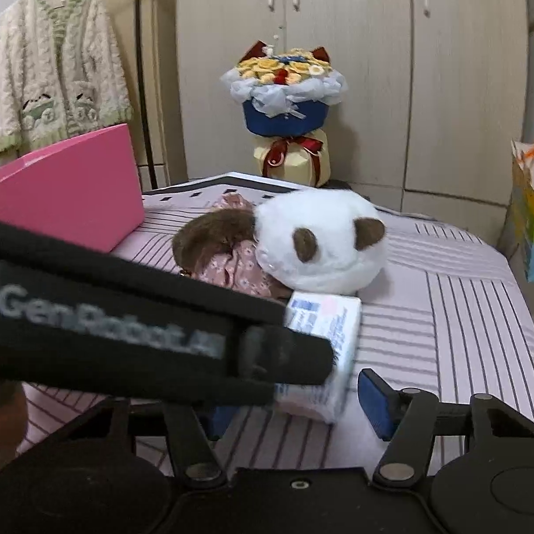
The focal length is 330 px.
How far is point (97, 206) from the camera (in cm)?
24.5
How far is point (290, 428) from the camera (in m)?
0.147
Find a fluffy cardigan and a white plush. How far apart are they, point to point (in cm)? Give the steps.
Fluffy cardigan: at (57, 84), depth ~ 64.9 cm
White plush: at (339, 269), depth ~ 18.1 cm
Gap across the image ~ 104.3 cm
Depth gap = 64.9 - 18.1 = 46.8 cm
Total distance = sqrt(gap across the image**2 + depth gap**2) = sqrt(104.3**2 + 46.8**2) = 114.3 cm
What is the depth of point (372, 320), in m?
0.208
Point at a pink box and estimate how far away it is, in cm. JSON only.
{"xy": [74, 189], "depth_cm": 21.1}
